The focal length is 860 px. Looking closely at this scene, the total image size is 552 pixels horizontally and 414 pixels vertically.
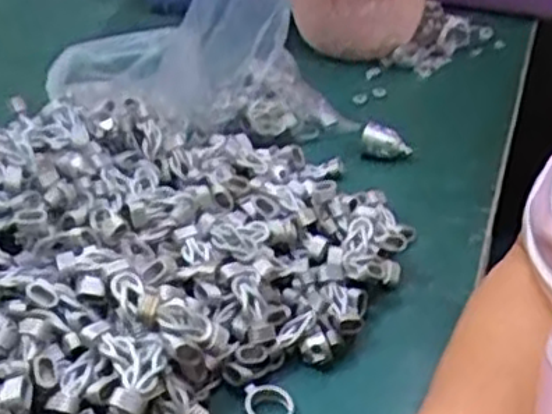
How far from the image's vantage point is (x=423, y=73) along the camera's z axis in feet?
2.427

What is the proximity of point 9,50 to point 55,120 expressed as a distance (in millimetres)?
302

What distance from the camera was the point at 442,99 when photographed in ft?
2.346

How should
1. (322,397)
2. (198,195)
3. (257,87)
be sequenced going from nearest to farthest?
1. (322,397)
2. (198,195)
3. (257,87)

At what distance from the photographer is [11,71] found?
808 mm

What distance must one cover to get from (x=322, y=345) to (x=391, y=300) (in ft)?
0.226

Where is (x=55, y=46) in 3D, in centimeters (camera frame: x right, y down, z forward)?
(-20.2, -14.7, 83.9)

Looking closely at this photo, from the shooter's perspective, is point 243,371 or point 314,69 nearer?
point 243,371

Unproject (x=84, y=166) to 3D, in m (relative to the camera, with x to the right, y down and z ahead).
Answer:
(-0.112, -0.023, 0.527)

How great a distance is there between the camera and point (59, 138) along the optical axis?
21.10 inches

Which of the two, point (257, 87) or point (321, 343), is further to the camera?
point (257, 87)

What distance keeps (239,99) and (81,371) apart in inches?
11.36

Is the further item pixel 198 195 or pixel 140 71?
pixel 140 71

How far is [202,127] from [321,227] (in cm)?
14.2

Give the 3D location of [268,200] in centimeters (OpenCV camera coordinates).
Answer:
(-0.4, -0.4, 51.6)

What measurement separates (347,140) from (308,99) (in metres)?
0.045

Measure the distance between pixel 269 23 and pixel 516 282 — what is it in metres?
0.310

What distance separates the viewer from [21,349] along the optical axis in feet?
1.304

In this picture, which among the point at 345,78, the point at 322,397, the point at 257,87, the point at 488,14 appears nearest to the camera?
the point at 322,397

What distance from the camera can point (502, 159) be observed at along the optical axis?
2.078 feet

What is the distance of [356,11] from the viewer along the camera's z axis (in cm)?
73.1

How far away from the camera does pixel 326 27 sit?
29.33 inches

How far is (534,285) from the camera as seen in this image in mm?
337
